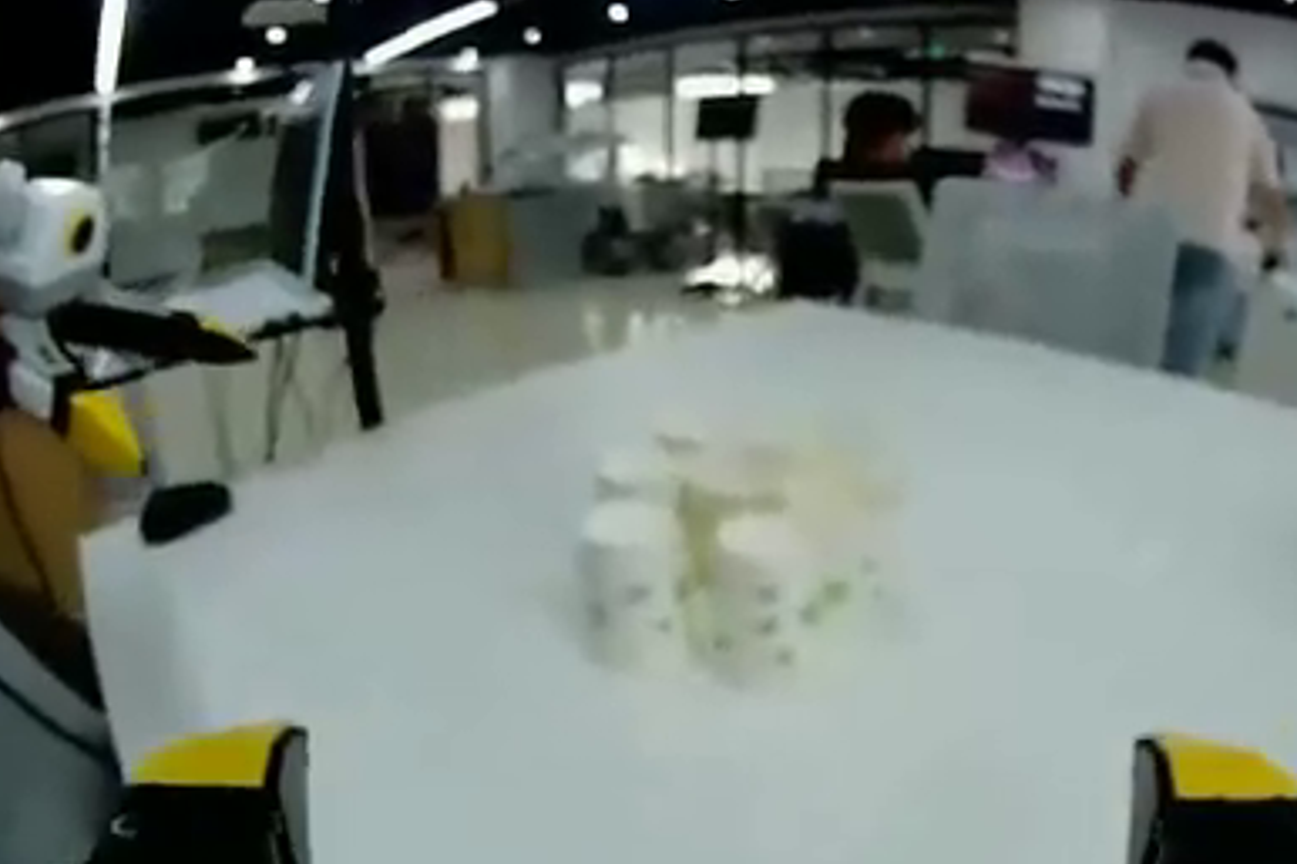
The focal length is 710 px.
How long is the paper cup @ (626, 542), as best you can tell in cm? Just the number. 9.5
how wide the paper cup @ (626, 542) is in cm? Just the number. 5.2
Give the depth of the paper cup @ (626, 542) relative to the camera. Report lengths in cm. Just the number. 35.7
